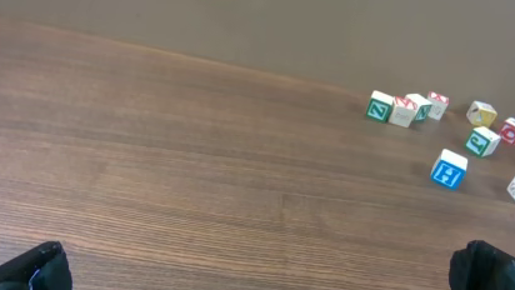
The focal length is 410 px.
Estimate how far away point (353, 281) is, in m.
0.31
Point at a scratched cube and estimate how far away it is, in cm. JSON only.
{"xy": [448, 173], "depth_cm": 46.0}
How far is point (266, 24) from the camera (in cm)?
59.2
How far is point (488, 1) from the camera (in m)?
0.58
